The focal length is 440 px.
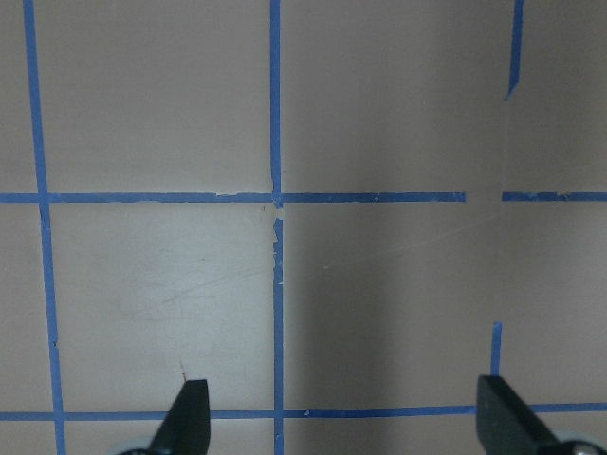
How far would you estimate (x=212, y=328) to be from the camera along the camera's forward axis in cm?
47.1

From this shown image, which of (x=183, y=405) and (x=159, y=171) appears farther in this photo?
(x=159, y=171)

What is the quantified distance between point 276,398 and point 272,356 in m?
0.048

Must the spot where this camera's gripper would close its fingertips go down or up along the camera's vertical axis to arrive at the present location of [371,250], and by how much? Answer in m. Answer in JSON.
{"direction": "up", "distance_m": 0.035}

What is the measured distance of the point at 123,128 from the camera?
44.2cm

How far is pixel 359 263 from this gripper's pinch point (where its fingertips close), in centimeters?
31.0

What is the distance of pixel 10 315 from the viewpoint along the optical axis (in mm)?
463

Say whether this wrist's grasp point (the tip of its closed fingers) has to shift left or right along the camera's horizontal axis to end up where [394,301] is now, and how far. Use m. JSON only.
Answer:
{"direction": "right", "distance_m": 0.082}

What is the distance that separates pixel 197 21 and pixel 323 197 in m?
0.213

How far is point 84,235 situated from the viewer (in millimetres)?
455

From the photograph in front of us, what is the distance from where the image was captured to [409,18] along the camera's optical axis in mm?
437

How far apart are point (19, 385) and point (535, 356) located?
0.564m

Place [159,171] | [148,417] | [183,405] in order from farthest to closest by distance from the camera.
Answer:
[148,417]
[159,171]
[183,405]

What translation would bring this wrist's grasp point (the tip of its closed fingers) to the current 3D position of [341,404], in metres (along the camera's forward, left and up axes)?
(0.326, -0.027, -0.136)

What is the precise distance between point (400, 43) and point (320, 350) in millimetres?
330

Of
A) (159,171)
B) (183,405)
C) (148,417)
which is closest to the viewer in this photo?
(183,405)

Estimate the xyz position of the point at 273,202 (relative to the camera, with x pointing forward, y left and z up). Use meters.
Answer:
(0.456, 0.034, 0.028)

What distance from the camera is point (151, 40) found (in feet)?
1.418

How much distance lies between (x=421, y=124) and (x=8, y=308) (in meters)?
0.473

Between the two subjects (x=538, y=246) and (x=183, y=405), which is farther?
(x=538, y=246)

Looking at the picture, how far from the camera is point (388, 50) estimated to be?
44.0 centimetres

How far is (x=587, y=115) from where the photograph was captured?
454 mm

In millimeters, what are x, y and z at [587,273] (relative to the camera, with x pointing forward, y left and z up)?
(475, -305, -48)

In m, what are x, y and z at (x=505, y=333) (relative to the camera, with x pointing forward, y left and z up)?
(0.481, -0.218, -0.114)

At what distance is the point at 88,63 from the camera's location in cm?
43.3

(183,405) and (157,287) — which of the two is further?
(157,287)

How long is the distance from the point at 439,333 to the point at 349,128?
0.789ft
